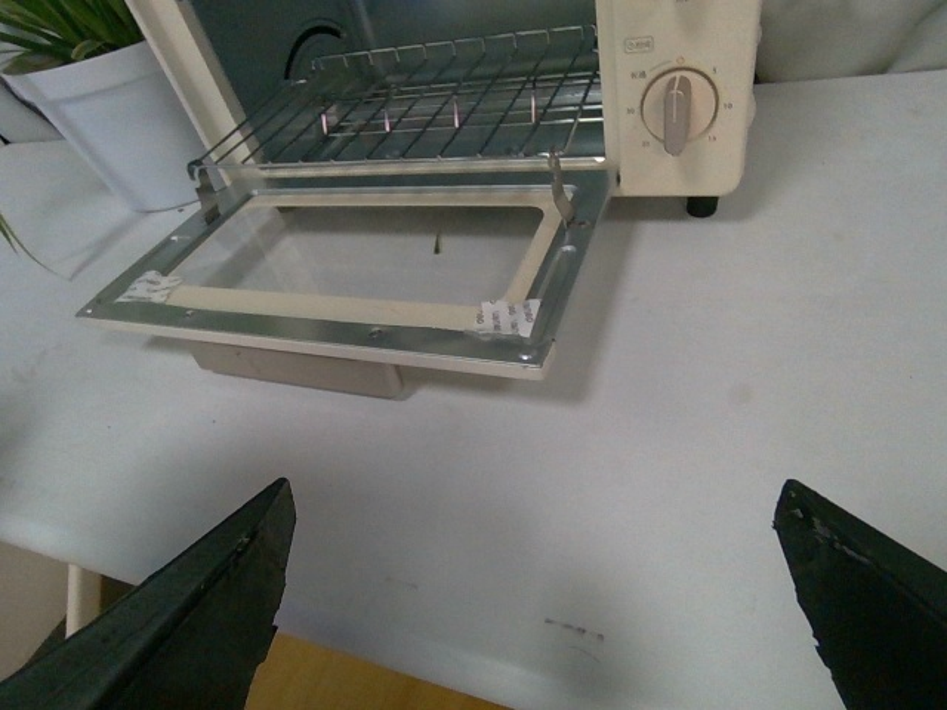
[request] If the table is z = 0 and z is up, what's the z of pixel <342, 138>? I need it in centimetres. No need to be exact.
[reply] About 4 centimetres
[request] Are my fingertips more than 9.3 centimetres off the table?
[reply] Yes
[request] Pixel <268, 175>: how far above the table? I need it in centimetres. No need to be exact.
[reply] About 5 centimetres
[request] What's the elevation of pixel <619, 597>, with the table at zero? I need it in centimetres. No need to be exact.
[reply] About 0 centimetres
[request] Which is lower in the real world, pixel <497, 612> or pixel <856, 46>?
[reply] Pixel <497, 612>
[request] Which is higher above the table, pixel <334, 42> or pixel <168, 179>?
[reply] Pixel <334, 42>
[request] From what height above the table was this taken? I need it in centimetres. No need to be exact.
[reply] About 21 centimetres
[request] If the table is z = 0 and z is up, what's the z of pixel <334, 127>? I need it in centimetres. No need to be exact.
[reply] About 4 centimetres
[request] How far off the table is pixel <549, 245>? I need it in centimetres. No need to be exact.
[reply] About 4 centimetres
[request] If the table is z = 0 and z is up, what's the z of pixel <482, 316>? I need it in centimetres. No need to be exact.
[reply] About 4 centimetres
